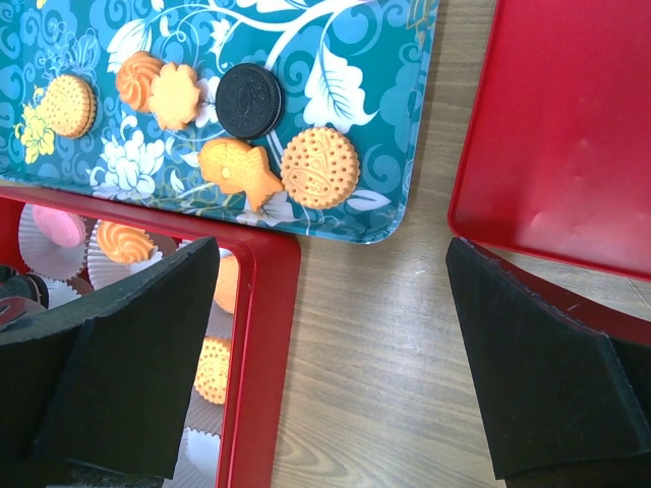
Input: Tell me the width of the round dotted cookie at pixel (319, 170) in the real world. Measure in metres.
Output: 0.047 metres.
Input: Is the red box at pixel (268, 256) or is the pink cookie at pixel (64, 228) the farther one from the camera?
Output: The pink cookie.
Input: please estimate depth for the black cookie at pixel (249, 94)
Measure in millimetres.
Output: 242 millimetres.
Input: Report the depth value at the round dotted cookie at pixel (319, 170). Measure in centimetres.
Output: 23.1 centimetres.
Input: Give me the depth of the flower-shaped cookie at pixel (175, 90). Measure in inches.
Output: 10.3 inches.
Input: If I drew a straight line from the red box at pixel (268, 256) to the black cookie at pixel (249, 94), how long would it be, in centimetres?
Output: 10.2 centimetres.
